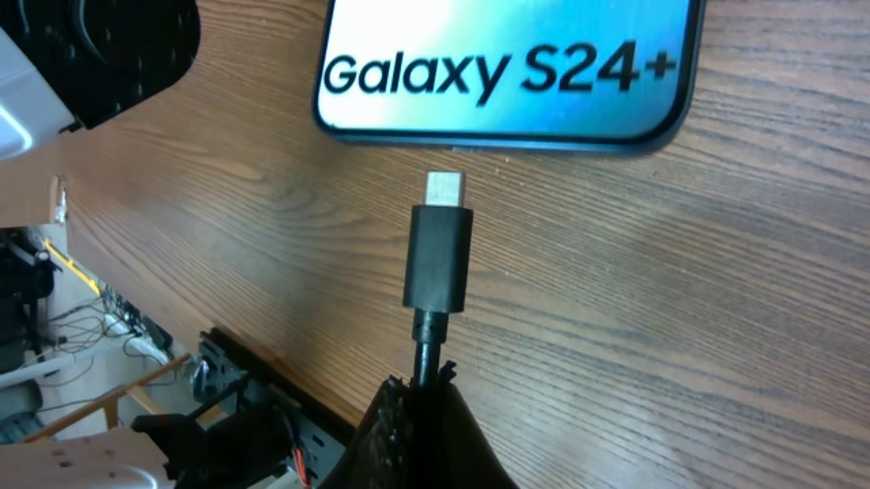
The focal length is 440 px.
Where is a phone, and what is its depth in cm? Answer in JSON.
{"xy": [466, 74], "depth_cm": 8.6}
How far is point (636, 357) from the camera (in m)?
0.279
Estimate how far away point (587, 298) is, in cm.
29.0
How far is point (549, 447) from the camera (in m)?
0.322
